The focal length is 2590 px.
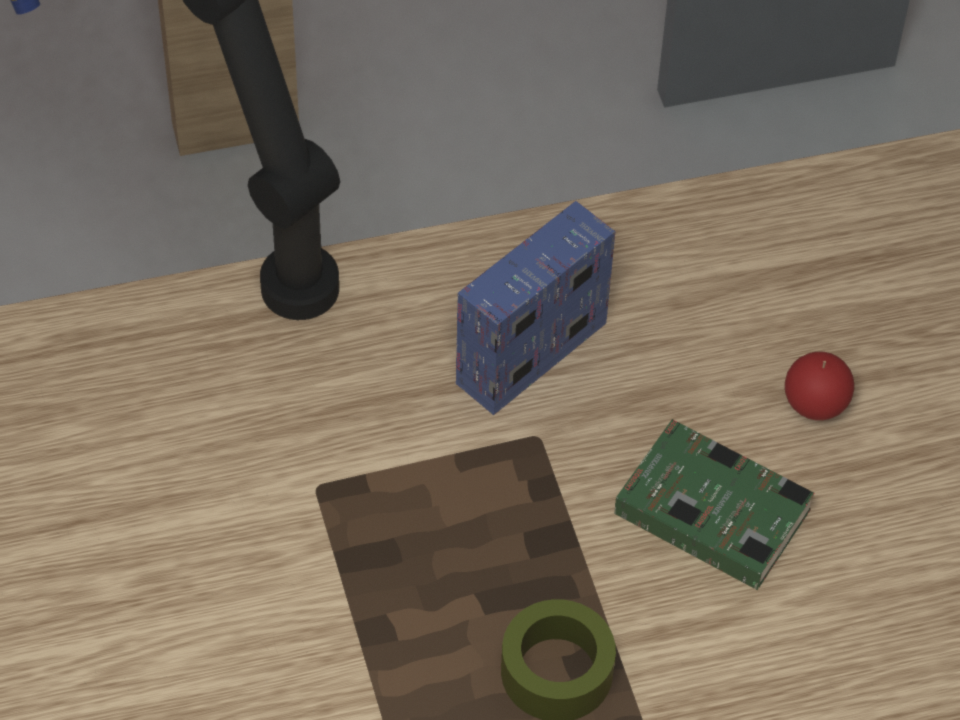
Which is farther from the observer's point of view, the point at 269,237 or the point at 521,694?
the point at 269,237

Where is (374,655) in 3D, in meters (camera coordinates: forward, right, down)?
(2.635, -0.107, 0.300)

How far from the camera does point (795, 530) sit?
2.733 meters

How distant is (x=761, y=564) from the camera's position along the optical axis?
2.671 meters

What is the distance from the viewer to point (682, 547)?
2.713 meters

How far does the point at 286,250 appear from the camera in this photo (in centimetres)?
280.9

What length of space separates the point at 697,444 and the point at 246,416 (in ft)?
1.598

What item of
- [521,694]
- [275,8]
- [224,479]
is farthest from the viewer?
[275,8]

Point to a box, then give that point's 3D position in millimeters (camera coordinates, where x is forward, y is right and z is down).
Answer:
(533, 307), at (2717, 56, -55)

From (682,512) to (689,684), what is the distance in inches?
7.40

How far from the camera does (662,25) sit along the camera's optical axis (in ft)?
14.328

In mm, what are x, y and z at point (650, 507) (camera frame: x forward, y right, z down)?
(2709, 178, 154)

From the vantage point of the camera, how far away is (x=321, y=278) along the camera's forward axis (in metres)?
2.873

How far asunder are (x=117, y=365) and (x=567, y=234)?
51.8cm

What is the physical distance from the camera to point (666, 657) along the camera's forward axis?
2.642 metres

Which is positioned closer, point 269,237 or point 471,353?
point 471,353

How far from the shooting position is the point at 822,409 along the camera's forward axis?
9.100 ft

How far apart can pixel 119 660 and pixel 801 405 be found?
0.770 m
